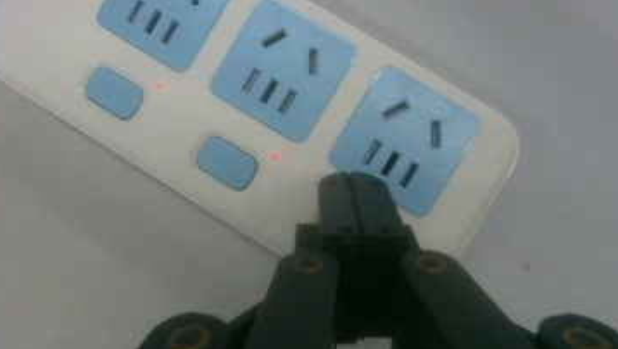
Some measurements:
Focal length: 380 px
### which one is more distant the spot at (95, 346) or the spot at (323, 254)
Answer in a sentence.
My answer is the spot at (95, 346).

### Need to know the nearer one: the spot at (327, 303) or the spot at (128, 317). Answer in a sentence.
That's the spot at (327, 303).

### how far away is the spot at (537, 19) from the camera in this shot
Answer in a sentence.
It's roughly 5.4 inches from the lens.

### Measure the straight-line distance from the spot at (327, 303) to the spot at (537, 19). Tell me briefly.
Estimated: 5.3 inches.

### Give an estimate of the distance between the spot at (221, 139) and the spot at (95, 346). Tell me briefly.
Straight line: 4.0 inches.

### Where along the depth axis is the spot at (221, 139), counting from the camera? Tell me briefly.
Roughly 4.5 inches.

### The spot at (259, 69) is how far from the spot at (128, 317)? Tell me briefly.
roughly 4.3 inches

### Tell me how far into the scene the spot at (259, 69) sits, measured from the camera. Tell me briefly.
4.5 inches or so.

